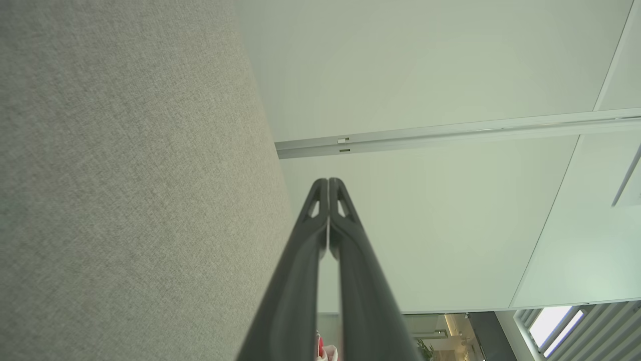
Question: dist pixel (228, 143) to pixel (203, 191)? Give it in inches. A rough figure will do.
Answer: roughly 3 inches

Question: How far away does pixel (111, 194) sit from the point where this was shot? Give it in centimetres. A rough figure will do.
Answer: roughly 14 centimetres

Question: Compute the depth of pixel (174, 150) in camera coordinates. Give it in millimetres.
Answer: roughly 193 millimetres

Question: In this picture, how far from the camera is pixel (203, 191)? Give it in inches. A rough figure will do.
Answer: roughly 9 inches

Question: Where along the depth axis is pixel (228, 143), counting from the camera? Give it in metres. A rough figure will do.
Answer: roughly 0.27 metres

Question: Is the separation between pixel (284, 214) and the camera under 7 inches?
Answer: no

